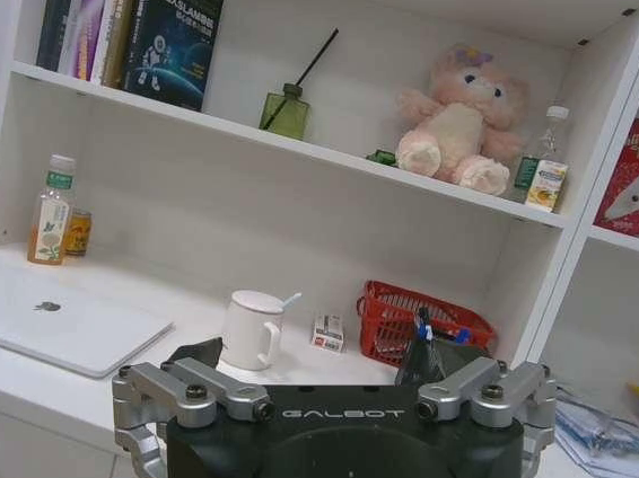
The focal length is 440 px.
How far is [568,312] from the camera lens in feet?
3.004

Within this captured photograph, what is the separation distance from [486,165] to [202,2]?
2.006 ft

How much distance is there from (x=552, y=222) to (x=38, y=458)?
725mm

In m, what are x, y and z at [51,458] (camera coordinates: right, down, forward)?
(-0.270, 0.222, 0.431)

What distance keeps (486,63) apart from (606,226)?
36.6 centimetres

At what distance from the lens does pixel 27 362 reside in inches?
18.98

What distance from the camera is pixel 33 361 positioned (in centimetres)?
48.7

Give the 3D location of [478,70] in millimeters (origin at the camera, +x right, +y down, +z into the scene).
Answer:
(282, -301, 798)

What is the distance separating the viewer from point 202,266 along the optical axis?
97.2cm

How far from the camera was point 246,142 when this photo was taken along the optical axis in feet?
2.705

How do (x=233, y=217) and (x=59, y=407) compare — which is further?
(x=233, y=217)

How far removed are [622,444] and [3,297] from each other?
0.942 meters

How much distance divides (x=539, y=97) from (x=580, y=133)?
185 millimetres

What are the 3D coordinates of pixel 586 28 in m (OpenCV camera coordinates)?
(0.445, -0.352, 0.751)

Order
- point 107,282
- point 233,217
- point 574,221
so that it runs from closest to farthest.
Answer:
1. point 574,221
2. point 107,282
3. point 233,217

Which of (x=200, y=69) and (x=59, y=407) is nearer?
(x=59, y=407)

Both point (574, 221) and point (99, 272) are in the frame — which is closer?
point (574, 221)

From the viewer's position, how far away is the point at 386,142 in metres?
0.904

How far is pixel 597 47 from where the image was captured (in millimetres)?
750

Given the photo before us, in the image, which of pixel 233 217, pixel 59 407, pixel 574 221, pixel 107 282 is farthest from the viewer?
pixel 233 217

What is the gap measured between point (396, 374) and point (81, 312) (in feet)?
1.604

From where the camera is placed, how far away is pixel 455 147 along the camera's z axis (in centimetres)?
76.6

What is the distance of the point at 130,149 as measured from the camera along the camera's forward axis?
957 millimetres
